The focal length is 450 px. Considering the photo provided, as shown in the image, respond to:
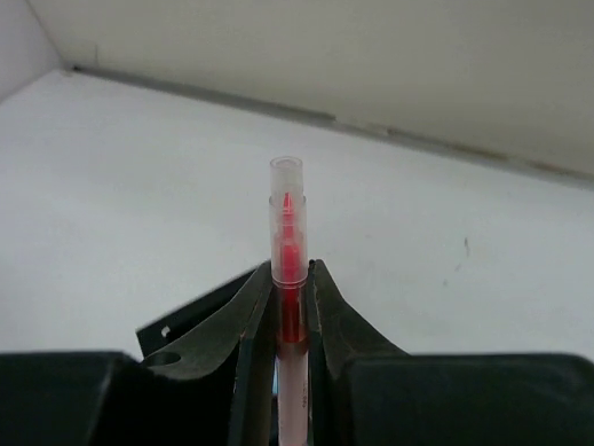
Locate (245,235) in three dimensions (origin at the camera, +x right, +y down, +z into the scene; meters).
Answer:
(-0.056, 0.014, 0.499)

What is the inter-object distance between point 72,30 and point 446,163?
2.312 ft

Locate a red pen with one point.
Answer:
(290, 245)

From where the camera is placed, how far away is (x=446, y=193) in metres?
0.49

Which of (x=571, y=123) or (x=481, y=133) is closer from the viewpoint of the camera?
(x=571, y=123)

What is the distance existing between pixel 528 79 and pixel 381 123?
19.1 centimetres

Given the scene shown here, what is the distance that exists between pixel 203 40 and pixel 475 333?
0.54m

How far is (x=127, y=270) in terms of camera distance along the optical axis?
1.624 feet

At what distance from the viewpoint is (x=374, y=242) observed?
0.46 meters

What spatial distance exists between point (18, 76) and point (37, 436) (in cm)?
99.6

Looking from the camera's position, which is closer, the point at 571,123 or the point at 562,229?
the point at 562,229

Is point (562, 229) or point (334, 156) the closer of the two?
point (562, 229)

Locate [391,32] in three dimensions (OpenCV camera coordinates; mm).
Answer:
(107, -213, 497)

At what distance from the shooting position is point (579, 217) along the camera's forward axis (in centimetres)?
43.7

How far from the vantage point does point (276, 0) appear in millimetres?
545

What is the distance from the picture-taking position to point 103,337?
1.446 feet

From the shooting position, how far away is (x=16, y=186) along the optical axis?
0.64 m

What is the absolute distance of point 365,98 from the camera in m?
0.58
